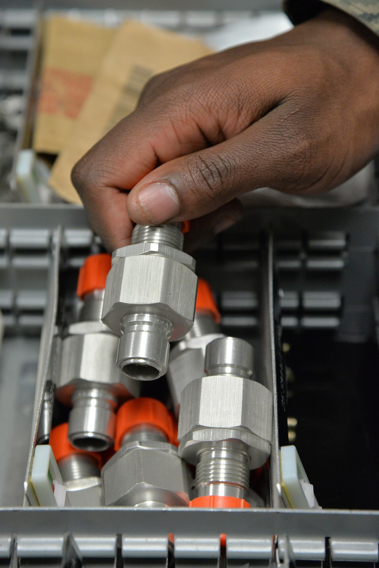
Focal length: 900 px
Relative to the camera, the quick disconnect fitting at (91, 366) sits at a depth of 34.0 cm.
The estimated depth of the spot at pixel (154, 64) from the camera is 49.0 cm.
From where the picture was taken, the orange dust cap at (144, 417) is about 33.7 cm away.
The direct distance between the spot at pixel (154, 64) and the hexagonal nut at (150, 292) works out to 21.9 cm.
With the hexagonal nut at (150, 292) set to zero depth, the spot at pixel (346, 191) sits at 9.6 cm.
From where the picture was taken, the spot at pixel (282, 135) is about 34.3 cm away.
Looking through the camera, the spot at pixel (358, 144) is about 36.6 cm away.
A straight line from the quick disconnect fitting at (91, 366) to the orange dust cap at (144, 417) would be 2.8 cm long.
